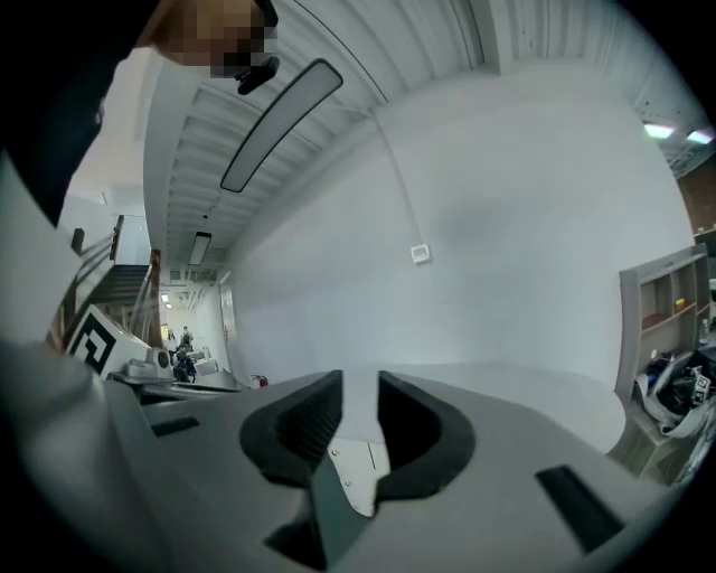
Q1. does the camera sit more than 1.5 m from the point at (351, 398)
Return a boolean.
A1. False

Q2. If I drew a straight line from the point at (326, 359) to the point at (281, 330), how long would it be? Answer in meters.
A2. 0.64 m

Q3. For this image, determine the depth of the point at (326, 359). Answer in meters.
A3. 1.25 m

